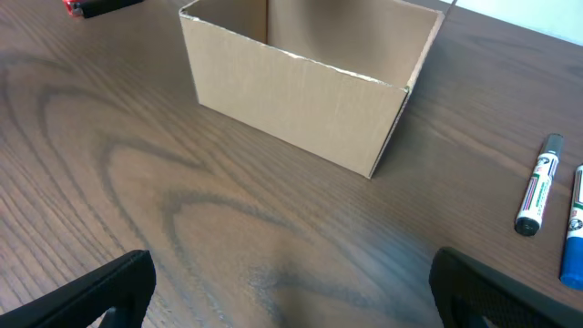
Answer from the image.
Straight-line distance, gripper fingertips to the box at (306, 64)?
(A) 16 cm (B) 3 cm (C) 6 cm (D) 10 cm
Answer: A
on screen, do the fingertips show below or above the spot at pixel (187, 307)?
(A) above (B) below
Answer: A
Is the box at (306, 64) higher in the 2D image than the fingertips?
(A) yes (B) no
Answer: A
